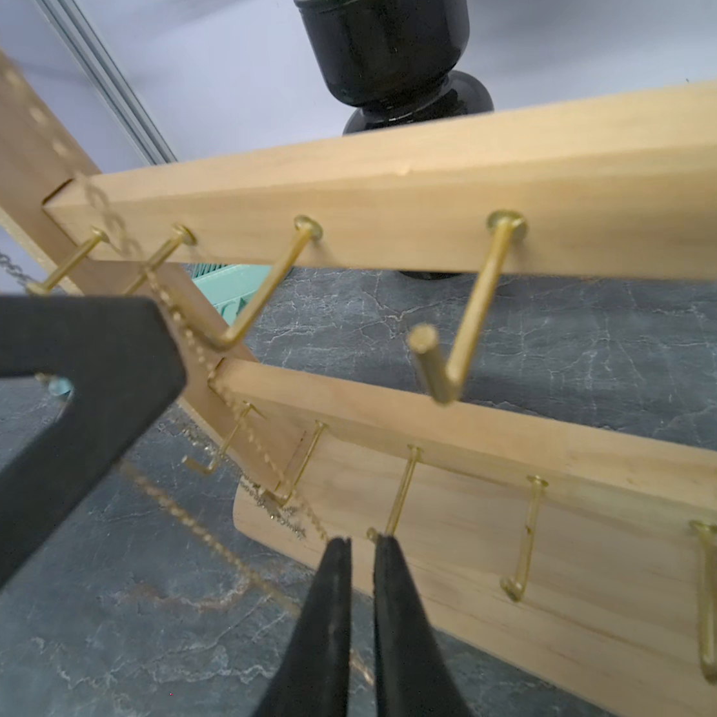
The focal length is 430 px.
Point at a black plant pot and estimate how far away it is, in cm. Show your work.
Position in the image: (390, 27)
Endpoints: (314, 52), (468, 20)
Span in the image = sqrt((468 - 314)^2 + (52 - 20)^2) = 157 px
Physical span ≈ 7.7 cm
Depth = focal length * physical span / span in the image = 430 * 7.7 / 157 = 21.1 cm
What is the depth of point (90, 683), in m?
0.222
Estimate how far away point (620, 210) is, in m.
0.061
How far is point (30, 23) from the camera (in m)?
0.586
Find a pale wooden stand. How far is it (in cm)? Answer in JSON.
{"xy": [696, 180], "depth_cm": 5.5}
